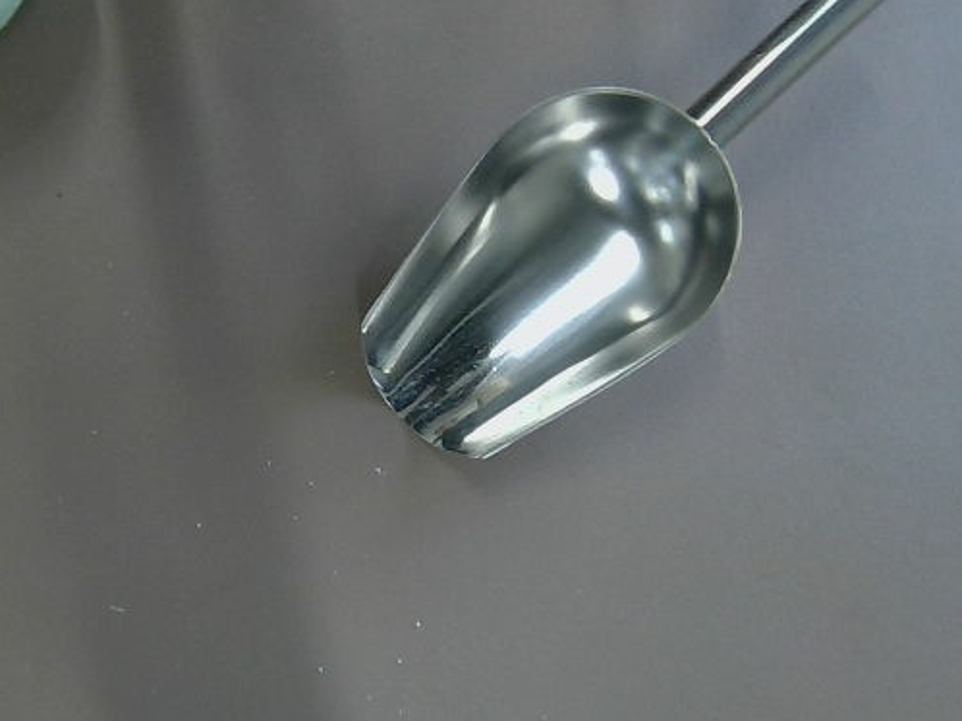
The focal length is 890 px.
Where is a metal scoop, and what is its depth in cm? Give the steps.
Position in the image: (588, 240)
Edge pixels: (565, 97), (735, 250)
Size in pixels = sqrt((735 - 565)^2 + (250 - 97)^2) = 229 px
Actual size ≈ 8.0 cm
Distance = focal length * actual size / size in pixels = 890 * 8.0 / 229 = 31.1 cm
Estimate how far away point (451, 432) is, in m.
0.342
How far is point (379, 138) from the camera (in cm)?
35.7
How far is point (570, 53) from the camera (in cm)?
35.5
